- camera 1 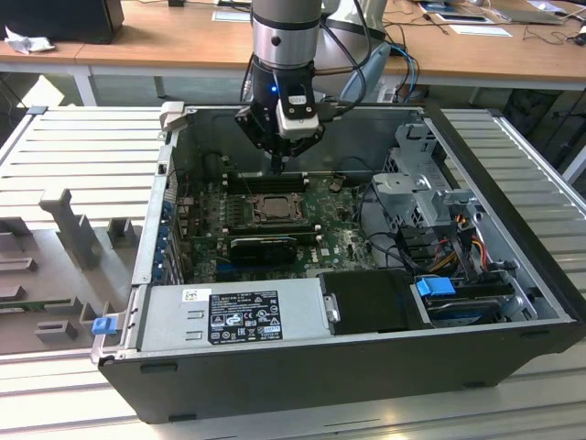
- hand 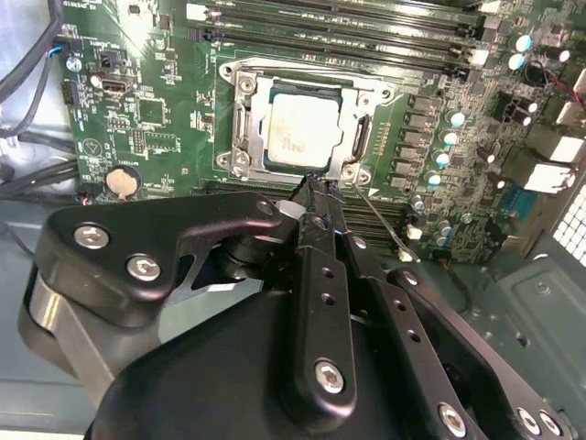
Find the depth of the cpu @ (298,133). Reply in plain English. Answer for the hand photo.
I'd say 220 millimeters.

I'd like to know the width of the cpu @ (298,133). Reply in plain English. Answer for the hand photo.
About 45 millimeters across.

